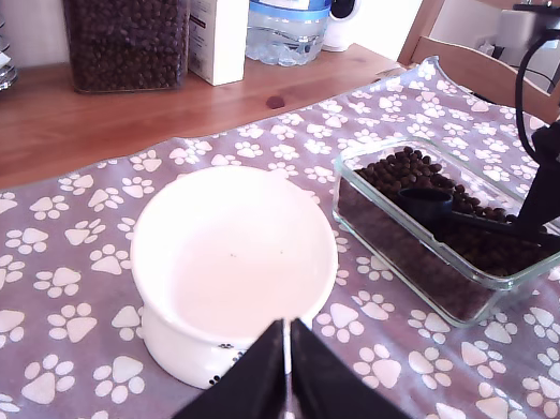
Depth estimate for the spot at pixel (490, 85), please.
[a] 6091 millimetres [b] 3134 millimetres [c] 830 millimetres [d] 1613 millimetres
[c]
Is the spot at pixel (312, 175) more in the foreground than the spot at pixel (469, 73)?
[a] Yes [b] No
[a]
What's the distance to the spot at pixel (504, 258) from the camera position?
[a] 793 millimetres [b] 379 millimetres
[b]
